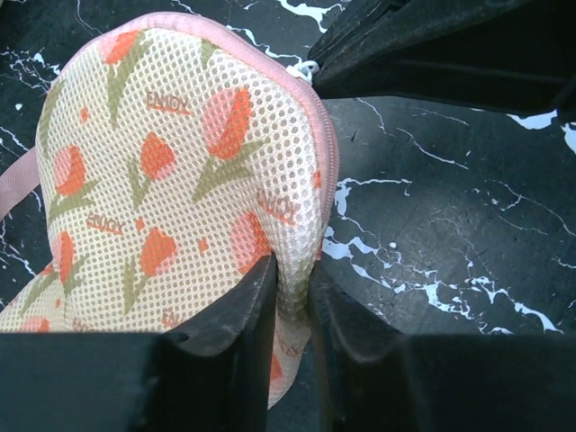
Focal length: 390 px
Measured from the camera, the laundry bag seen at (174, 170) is 0.161 metres away.
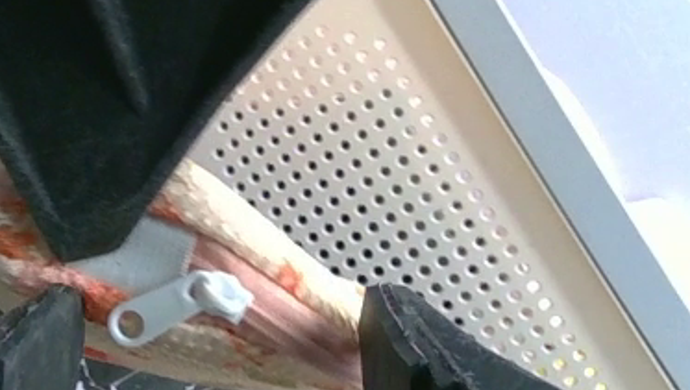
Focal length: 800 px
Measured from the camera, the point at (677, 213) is 0.615 metres away.
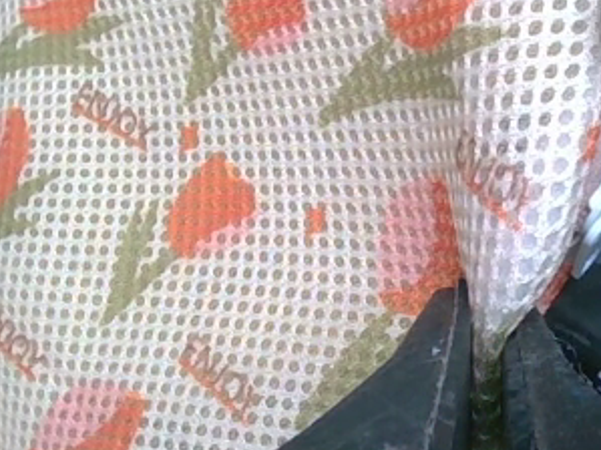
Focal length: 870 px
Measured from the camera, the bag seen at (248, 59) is 0.165 metres away.
